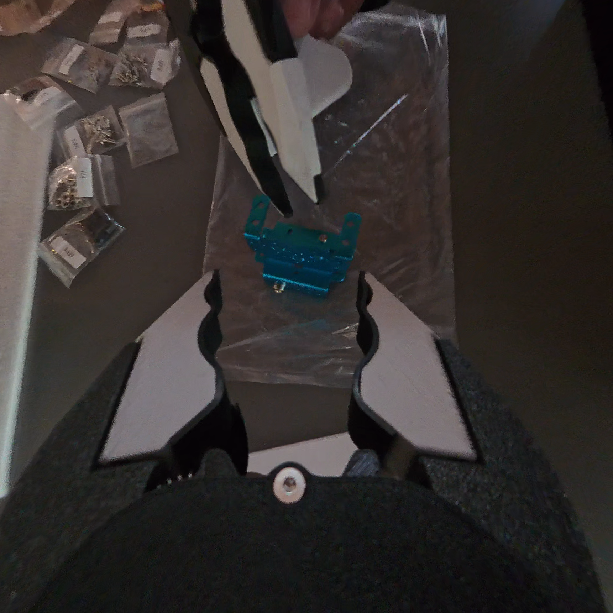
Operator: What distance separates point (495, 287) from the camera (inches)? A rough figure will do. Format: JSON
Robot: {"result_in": 8}
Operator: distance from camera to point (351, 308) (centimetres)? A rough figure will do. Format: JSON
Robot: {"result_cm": 20}
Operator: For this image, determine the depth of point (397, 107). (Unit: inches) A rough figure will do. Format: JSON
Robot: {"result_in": 9}
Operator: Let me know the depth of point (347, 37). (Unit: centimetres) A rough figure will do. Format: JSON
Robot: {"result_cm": 23}
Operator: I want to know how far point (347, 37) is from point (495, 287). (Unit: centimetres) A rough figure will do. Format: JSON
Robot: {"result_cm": 23}
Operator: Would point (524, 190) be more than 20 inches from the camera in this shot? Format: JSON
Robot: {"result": false}
